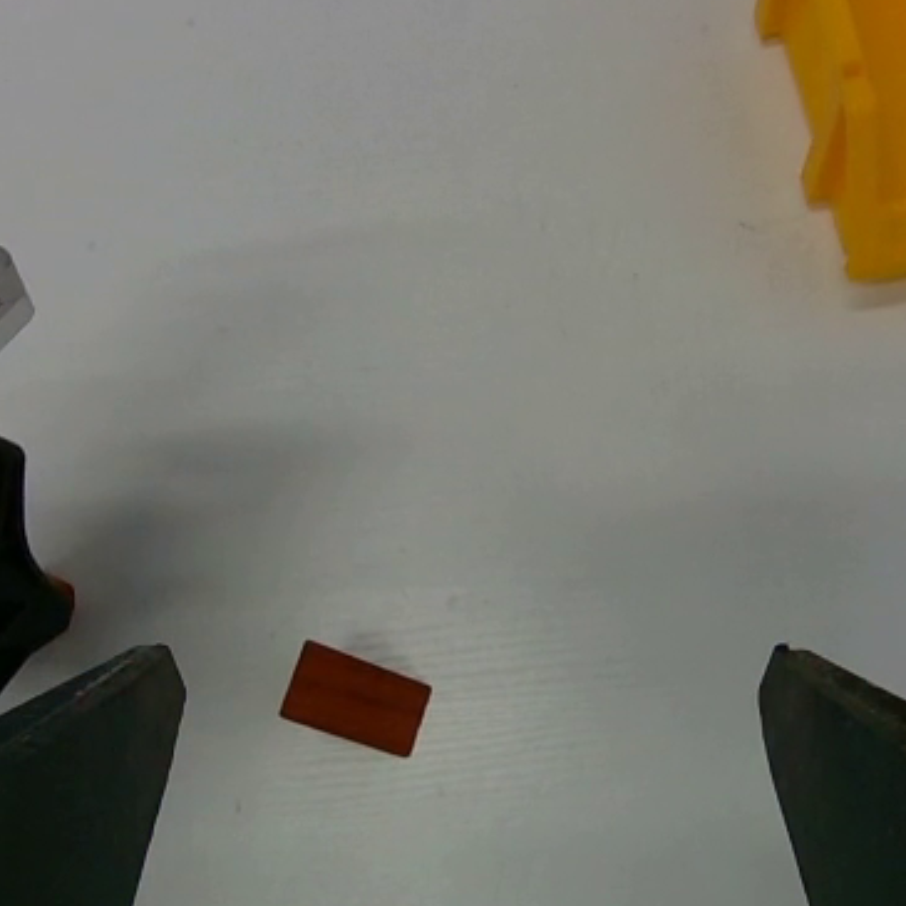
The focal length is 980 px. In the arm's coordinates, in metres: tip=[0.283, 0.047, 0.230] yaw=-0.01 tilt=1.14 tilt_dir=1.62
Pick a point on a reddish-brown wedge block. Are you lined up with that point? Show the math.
Reddish-brown wedge block: pixel (341, 696)
Going straight down, the gripper lands at: (544, 759)
Gap right in the picture ≈ -0.073 m
Gap up in the picture ≈ 0.021 m
Picture right, in the arm's axes = (cos(yaw), sin(yaw)) = (cos(-0.01), sin(-0.01)) = (1.000, -0.010)
Picture up, in the arm's axes = (-sin(yaw), cos(yaw)) = (0.010, 1.000)
Move = gap right · picture right + gap up · picture up = -0.073 · (1.000, -0.010) + 0.021 · (0.010, 1.000) = (-0.073, 0.022) m
New position = tip + move = (0.283, 0.047) + (-0.073, 0.022) = (0.210, 0.069) m
Length of the move = √((-0.073)² + 0.022²) = 0.076 m
Lined up (within 0.02 m)? 0.076 ≥ 0.02, so no
